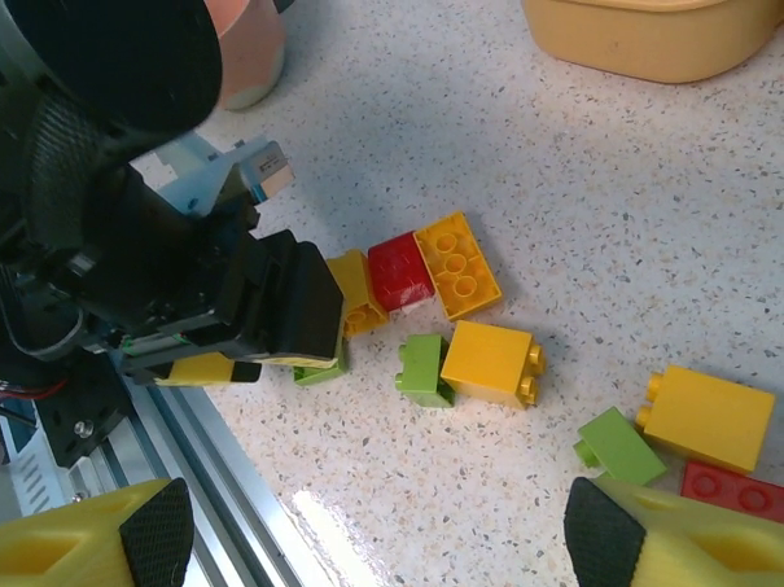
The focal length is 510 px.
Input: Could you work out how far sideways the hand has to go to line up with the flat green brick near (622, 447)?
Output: right 10 cm
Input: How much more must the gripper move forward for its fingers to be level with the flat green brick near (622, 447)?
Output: 9 cm
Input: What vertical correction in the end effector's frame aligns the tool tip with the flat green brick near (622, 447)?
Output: down 7 cm
